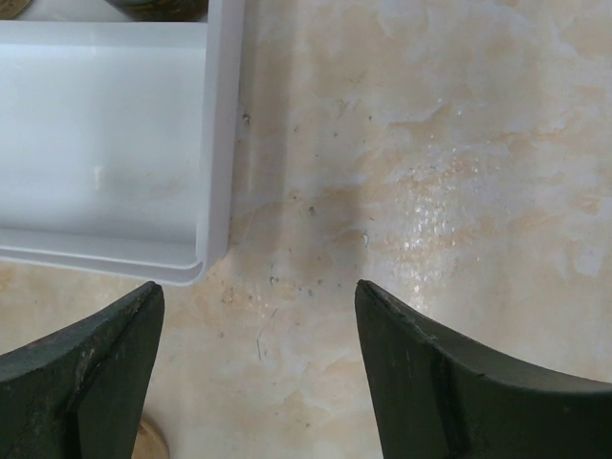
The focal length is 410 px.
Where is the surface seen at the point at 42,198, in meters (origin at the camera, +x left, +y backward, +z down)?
(0.146, -0.215, -0.017)

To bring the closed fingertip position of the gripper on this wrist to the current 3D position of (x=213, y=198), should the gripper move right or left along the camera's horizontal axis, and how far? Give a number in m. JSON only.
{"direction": "left", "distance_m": 0.023}

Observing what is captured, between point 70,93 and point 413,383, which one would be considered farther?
point 70,93

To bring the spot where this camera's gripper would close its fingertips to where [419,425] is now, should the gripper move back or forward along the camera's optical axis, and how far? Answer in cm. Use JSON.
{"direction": "back", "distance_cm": 5.7}

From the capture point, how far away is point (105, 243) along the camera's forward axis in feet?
0.684

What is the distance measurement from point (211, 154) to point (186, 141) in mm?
45

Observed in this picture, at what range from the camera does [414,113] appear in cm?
20.2

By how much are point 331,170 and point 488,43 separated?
0.091 m

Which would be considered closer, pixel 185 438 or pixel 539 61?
pixel 539 61

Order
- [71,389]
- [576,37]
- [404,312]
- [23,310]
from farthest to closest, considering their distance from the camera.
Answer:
[23,310] > [576,37] > [404,312] > [71,389]

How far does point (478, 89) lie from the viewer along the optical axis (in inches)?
7.83

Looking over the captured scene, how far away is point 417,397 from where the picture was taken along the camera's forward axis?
91 millimetres

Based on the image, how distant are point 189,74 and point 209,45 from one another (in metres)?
0.044

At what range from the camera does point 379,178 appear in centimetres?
20.7

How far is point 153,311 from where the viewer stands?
5.16 inches

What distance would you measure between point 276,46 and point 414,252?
0.122 metres

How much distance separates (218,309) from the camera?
0.727ft

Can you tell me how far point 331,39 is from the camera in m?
0.199

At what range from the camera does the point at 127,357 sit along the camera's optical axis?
106 millimetres

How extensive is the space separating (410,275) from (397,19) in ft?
0.402

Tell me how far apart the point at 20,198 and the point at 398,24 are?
0.712 feet

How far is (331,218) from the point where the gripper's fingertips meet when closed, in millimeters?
75

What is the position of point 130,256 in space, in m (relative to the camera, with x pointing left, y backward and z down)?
(0.082, -0.187, 0.013)

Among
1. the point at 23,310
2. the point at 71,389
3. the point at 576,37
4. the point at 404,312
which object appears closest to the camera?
the point at 71,389

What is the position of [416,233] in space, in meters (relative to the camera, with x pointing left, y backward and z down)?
(-0.054, -0.210, 0.002)

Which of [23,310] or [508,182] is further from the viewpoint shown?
[23,310]

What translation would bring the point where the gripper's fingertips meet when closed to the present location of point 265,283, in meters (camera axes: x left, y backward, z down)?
(0.005, -0.070, 0.007)
